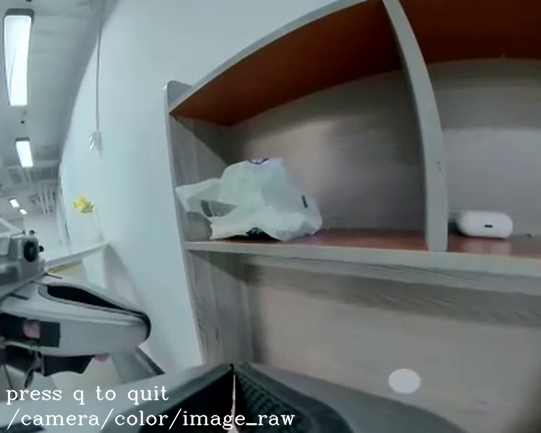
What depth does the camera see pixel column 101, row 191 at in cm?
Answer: 105.4 cm.
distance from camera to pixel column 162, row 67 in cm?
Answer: 54.9 cm.
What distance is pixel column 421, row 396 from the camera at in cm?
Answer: 22.3 cm.
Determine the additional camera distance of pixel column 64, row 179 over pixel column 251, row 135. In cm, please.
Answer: 201.6 cm.
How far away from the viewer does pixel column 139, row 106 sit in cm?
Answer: 65.3 cm.
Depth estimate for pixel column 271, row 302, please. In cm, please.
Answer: 38.0 cm.
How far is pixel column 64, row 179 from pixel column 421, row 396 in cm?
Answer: 404.9 cm.
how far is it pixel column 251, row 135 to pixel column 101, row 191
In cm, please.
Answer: 116.8 cm.
